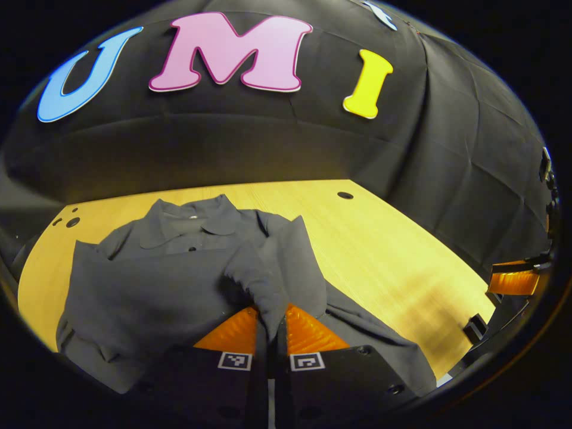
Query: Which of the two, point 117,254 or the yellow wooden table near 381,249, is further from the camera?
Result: yellow wooden table near 381,249
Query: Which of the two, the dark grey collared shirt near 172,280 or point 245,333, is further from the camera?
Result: dark grey collared shirt near 172,280
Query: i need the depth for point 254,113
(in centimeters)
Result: 40
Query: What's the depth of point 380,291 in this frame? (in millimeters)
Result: 267
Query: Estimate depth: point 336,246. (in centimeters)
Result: 37
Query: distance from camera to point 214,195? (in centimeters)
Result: 49
